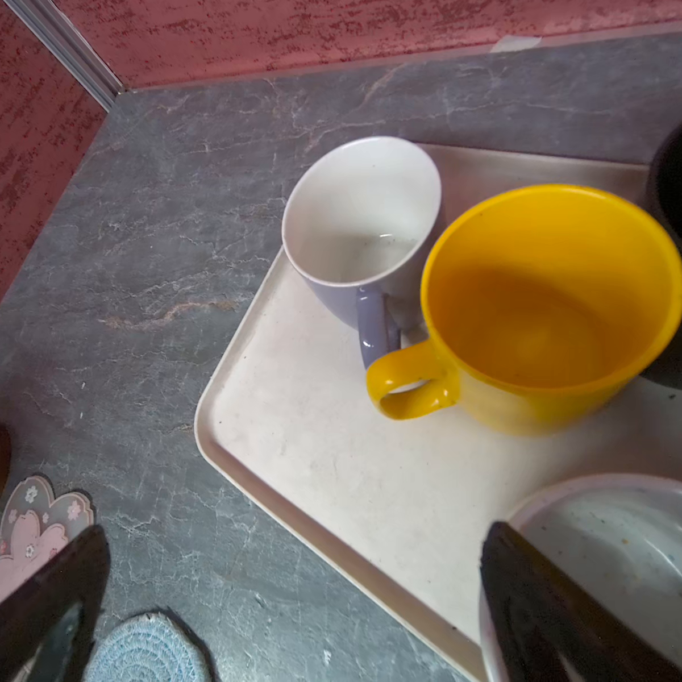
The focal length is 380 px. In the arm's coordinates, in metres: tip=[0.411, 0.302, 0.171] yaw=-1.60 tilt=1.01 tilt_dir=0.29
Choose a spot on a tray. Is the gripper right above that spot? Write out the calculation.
Tray: pixel (389, 493)
Where the gripper would land: (405, 542)
Gap right in the image ≈ -0.006 m
Gap up in the image ≈ 0.025 m
Image right, in the arm's axes = (cos(yaw), sin(yaw)) = (cos(-1.60), sin(-1.60)) = (-0.029, -1.000)
Image up, in the arm's axes = (-sin(yaw), cos(yaw)) = (1.000, -0.029)
Move = gap right × image right + gap up × image up = -0.006 × (-0.029, -1.000) + 0.025 × (1.000, -0.029) = (0.025, 0.005) m
Target = tip + move = (0.411, 0.302) + (0.025, 0.005) = (0.436, 0.307) m
Distance to move = √(0.025² + 0.005²) = 0.025 m
Lined up (within 0.02 m)? 0.025 ≥ 0.02, so no
